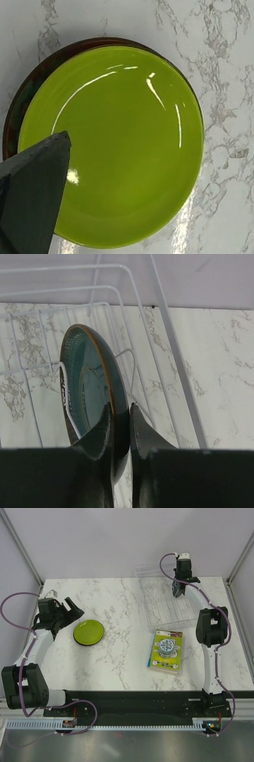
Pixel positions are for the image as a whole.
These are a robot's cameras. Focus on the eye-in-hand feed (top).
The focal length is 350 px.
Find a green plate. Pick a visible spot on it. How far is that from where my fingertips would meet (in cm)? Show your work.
Where the fingertips would meet: at (163, 139), depth ≈ 14.9 cm
Green plate: at (115, 138), depth ≈ 28.2 cm
Forward = object depth − fingertip depth = 28.2 − 14.9 = 13.3 cm
Right of the fingertips ≈ -4.1 cm
Down from the fingertips ≈ 1.6 cm
Total distance = √(forward² + right² + down²) = √(13.3² + (-4.1)² + 1.6²) = 14.0 cm
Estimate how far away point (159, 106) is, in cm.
29.8
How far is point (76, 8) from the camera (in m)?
0.274
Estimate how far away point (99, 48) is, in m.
0.253
